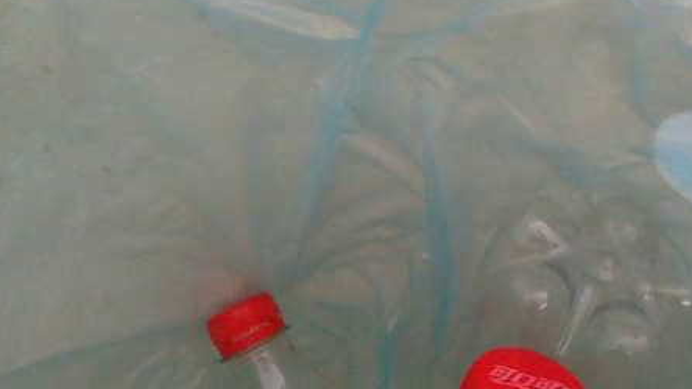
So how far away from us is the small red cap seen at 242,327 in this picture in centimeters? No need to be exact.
25

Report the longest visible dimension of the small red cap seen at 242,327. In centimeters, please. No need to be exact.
3

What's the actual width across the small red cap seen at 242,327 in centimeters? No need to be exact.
2

